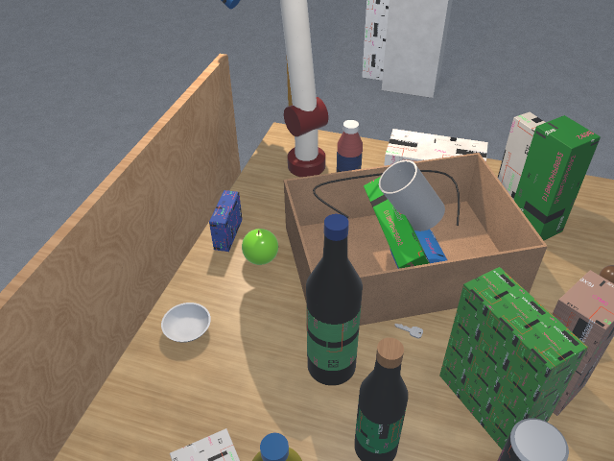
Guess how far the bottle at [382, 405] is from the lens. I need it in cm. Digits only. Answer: 68.6
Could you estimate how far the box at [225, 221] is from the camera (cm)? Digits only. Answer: 104.2
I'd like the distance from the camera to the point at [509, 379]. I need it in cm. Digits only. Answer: 72.5
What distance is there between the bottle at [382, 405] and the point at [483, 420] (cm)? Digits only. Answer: 21.6
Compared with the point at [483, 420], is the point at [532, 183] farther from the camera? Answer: yep
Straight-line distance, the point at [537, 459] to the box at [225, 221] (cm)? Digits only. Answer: 62.4
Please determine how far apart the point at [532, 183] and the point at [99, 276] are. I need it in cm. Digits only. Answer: 79.1
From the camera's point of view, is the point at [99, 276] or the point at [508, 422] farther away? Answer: point at [99, 276]
